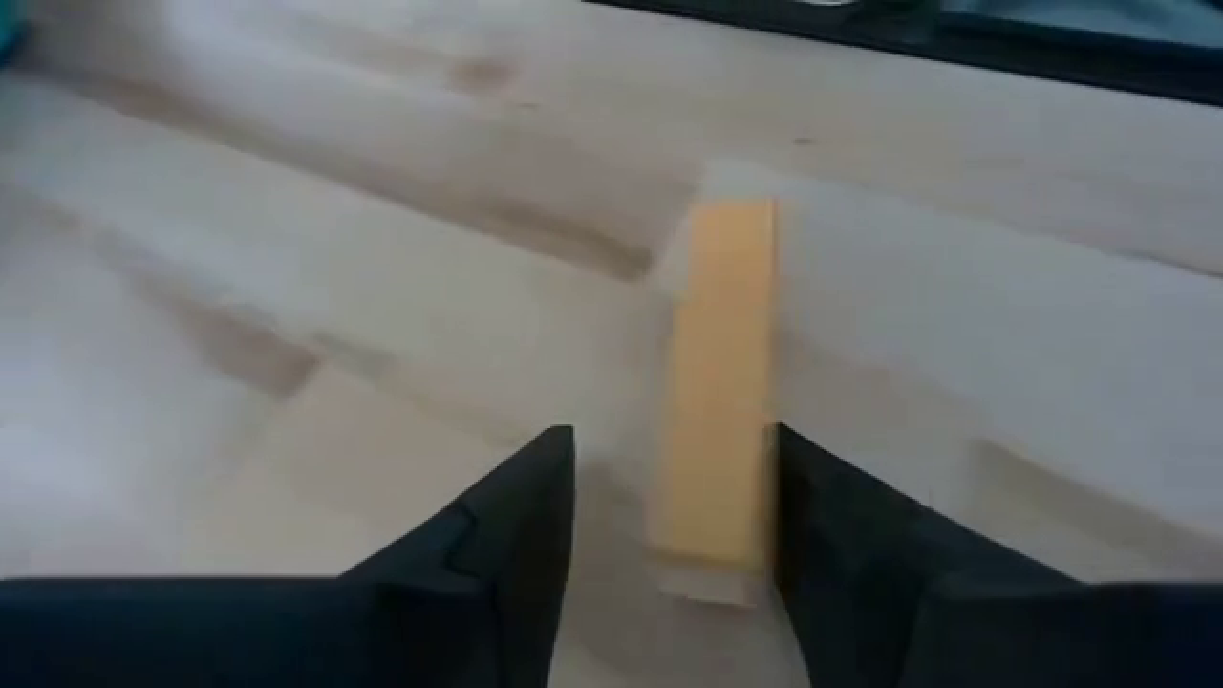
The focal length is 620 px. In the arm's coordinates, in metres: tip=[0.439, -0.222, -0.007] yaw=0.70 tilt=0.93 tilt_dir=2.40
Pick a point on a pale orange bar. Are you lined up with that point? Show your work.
Pale orange bar: at (711, 518)
Going straight down, the gripper lands at: (673, 460)
Gap right in the picture: about 0.006 m
Gap up in the picture: about -0.017 m
Picture right, in the arm's axes = (cos(yaw), sin(yaw)) = (cos(0.70), sin(0.70)) = (0.765, 0.644)
Picture up, in the arm's axes = (-sin(yaw), cos(yaw)) = (-0.644, 0.765)
Move = gap right * picture right + gap up * picture up = 0.006 * (0.765, 0.644) + (-0.017) * (-0.644, 0.765) = (0.016, -0.009) m
Goal = tip + move = (0.439, -0.222) + (0.016, -0.009) = (0.455, -0.231) m
Distance to move = sqrt(0.016^2 + (-0.009)^2) = 0.018 m
Lined up (within 0.02 m)? 0.018 < 0.02, so yes
